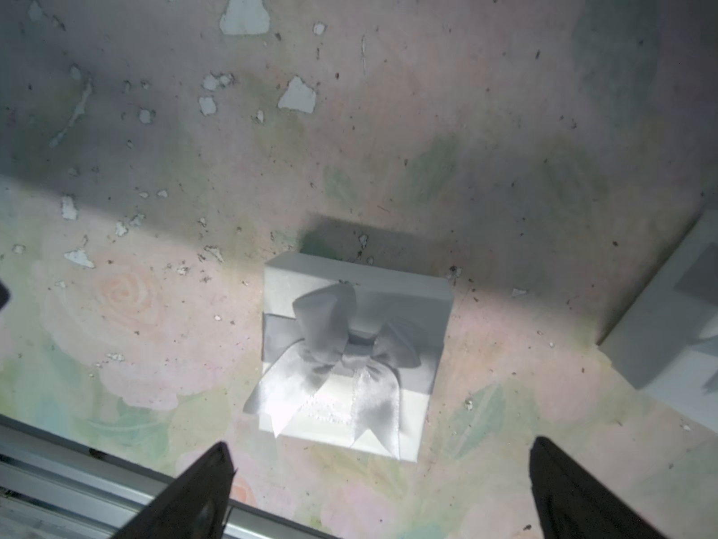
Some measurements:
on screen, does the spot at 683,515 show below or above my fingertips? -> below
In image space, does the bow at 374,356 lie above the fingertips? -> yes
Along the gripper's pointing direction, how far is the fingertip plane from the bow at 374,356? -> 2.8 cm
